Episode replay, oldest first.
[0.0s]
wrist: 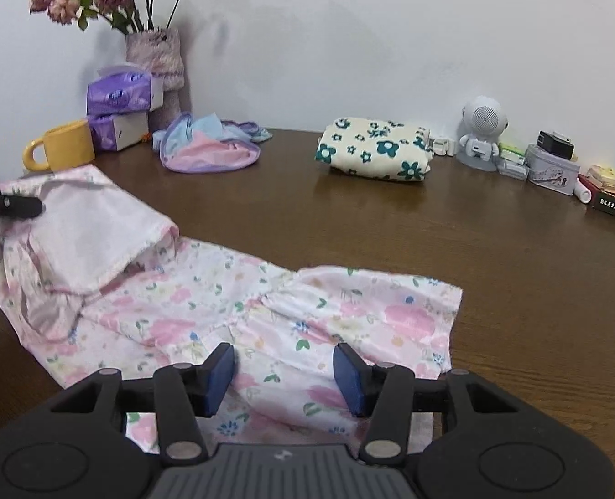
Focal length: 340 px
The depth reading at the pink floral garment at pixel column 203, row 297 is twenty-two centimetres.
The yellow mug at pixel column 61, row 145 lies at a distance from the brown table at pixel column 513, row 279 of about sixty-seven centimetres.
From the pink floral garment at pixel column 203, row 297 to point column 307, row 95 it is fifty-six centimetres.
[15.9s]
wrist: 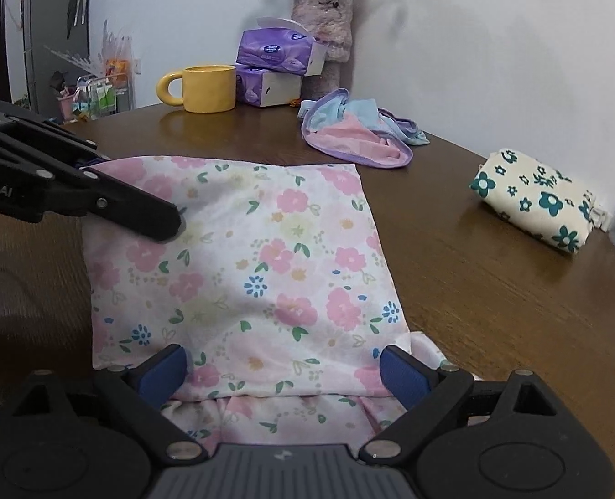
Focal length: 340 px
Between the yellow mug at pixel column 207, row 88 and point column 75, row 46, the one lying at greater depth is point column 75, row 46.
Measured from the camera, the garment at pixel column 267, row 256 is fifteen centimetres away.
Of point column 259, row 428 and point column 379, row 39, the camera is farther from point column 379, row 39.
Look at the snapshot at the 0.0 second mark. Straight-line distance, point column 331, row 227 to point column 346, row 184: twelve centimetres.
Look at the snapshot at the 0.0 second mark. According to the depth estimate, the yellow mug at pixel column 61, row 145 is forty-six centimetres from the camera.
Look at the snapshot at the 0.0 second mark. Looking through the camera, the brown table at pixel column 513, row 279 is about twenty-seven centimetres away.
